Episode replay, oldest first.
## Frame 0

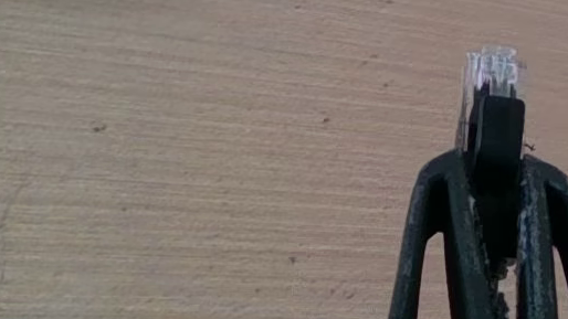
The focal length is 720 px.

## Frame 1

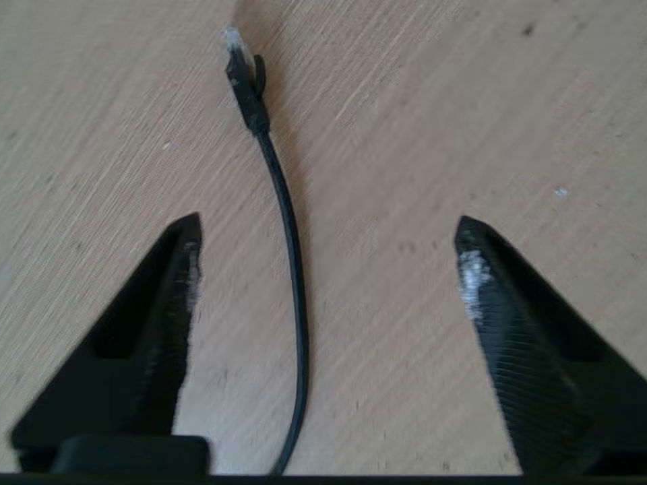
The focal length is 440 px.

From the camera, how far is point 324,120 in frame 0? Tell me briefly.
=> It's about 26.5 cm away.
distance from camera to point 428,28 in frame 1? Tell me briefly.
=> It's 17.7 cm away.
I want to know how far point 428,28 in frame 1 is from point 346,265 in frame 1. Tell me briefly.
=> About 10.1 cm, straight-line.
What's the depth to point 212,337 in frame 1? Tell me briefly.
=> Somewhere near 20.3 cm.
